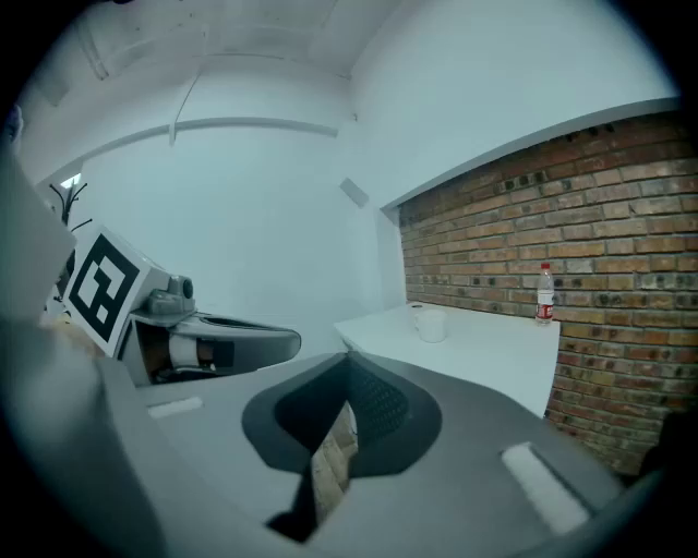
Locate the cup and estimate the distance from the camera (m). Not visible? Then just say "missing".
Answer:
[432, 326], 0.49 metres
